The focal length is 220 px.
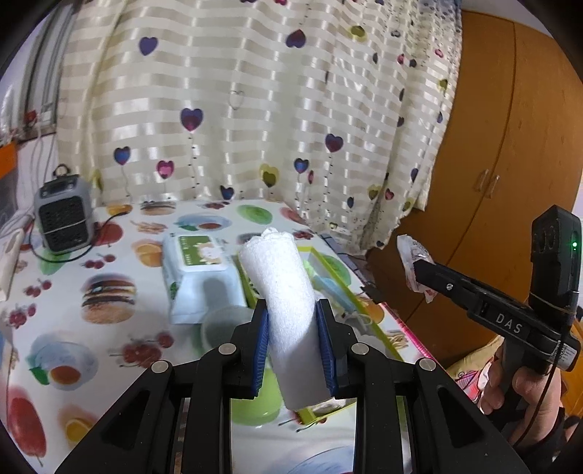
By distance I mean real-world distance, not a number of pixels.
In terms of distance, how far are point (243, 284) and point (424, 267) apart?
0.791ft

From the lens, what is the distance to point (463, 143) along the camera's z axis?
25.78 inches

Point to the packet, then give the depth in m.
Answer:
[410, 252], 0.168 m

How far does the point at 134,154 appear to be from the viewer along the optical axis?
40.4 cm

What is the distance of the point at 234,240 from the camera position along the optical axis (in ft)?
1.46

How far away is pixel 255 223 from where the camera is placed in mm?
522

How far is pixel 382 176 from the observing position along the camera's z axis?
0.85m

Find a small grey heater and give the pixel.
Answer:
[64,217]

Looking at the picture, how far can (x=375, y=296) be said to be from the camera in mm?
406

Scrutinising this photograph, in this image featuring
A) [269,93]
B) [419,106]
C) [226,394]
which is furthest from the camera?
[419,106]

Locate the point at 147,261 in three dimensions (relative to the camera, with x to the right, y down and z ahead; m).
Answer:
(-0.240, 0.024, 0.320)

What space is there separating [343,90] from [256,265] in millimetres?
708

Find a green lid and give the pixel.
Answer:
(260, 411)

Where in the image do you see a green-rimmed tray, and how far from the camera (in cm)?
(331, 284), 35.7 cm

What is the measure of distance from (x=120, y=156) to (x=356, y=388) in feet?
1.94

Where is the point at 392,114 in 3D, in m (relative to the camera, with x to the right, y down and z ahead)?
(0.381, -0.497, 0.672)

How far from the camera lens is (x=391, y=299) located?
1056 millimetres

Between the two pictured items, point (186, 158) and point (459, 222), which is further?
point (459, 222)

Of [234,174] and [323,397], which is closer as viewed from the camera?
[323,397]

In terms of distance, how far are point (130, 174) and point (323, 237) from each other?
674mm

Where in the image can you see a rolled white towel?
[282, 288]

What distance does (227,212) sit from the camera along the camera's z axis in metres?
0.54
